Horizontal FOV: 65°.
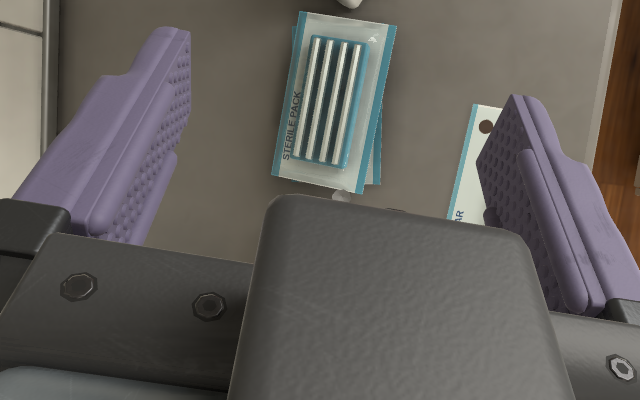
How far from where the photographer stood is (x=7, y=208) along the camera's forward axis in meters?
0.085

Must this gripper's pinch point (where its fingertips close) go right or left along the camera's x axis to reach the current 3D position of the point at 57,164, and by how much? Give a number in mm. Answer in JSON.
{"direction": "left", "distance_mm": 58}

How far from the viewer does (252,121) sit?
0.567 meters

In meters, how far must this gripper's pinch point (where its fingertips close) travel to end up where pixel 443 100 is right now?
0.392

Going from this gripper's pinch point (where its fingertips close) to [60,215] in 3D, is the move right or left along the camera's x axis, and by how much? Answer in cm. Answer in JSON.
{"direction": "left", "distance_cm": 5.3}

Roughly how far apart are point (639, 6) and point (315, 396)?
144.4 cm

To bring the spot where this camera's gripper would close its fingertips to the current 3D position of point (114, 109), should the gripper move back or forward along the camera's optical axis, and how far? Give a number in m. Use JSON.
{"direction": "back", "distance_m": 0.045}

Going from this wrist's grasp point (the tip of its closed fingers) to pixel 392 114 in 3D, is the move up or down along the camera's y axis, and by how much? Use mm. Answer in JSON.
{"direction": "up", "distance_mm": 61}

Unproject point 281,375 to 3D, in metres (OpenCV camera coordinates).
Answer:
(-0.003, 0.015, 0.041)

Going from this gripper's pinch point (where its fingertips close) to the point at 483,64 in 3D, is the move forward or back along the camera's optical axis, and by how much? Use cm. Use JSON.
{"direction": "forward", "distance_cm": 35.3}

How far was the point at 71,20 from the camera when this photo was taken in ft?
1.964

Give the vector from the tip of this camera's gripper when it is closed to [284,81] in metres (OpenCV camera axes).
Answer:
(-0.047, -0.101, 0.398)

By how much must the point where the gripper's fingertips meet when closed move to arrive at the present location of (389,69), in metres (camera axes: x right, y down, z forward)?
(0.066, -0.108, 0.373)

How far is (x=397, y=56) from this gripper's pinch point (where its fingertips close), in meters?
0.396

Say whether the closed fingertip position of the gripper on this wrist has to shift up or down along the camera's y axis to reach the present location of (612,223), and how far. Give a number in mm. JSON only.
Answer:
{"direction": "down", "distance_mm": 36}

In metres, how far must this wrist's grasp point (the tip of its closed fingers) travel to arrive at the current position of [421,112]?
0.390

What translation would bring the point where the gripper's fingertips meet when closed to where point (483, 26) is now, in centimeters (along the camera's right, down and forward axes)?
(15.8, -14.5, 34.9)

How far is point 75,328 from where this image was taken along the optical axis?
0.064 meters

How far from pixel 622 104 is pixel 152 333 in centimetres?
139.4

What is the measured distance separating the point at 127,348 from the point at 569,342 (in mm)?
64
